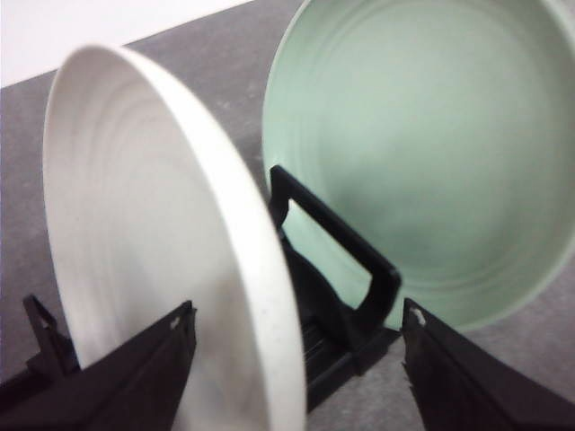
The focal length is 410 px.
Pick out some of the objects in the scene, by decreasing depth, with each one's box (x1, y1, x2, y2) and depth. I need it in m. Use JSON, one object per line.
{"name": "green plate", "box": [263, 0, 575, 330], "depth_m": 0.221}
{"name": "white plate", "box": [43, 47, 305, 431], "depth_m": 0.188}

